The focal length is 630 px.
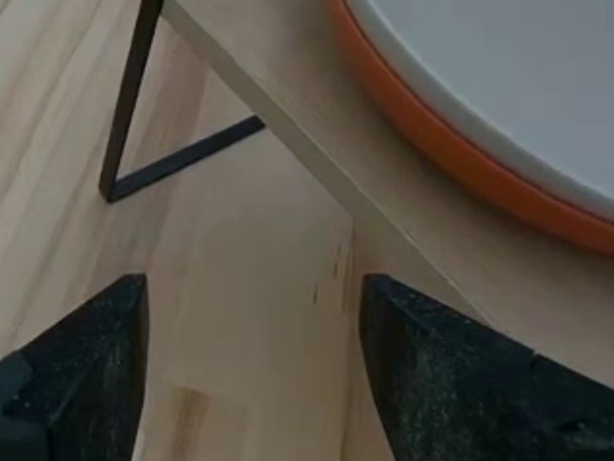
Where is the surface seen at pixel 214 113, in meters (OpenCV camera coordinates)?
(-0.062, -0.077, 0.407)

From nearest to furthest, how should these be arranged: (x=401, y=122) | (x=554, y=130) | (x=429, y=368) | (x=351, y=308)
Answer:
(x=429, y=368)
(x=401, y=122)
(x=554, y=130)
(x=351, y=308)

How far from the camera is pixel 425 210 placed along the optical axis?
0.683 feet

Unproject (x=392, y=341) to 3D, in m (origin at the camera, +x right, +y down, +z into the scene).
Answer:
(0.012, 0.016, 0.096)

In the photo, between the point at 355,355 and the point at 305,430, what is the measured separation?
54 millimetres

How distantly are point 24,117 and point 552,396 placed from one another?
34.7 centimetres

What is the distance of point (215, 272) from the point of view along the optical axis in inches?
13.46

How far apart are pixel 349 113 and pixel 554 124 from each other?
0.232 feet

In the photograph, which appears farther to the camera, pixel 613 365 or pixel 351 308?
pixel 351 308

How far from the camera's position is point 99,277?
312 millimetres

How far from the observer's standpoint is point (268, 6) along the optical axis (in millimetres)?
239

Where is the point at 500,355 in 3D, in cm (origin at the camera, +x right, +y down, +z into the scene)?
(2.3, 1.5, 8.0)

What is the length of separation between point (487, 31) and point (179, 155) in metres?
0.197

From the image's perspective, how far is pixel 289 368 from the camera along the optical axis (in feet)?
1.075

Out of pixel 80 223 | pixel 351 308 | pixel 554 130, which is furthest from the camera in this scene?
pixel 351 308

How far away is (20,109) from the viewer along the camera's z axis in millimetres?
349

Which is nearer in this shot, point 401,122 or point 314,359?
point 401,122

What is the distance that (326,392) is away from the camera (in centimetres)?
32.9

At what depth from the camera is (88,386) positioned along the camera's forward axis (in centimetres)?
6.7

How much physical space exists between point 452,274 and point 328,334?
0.523 feet

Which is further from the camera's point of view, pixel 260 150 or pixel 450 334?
pixel 260 150

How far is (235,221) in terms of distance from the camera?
36.6 centimetres

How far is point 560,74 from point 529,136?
4.4cm
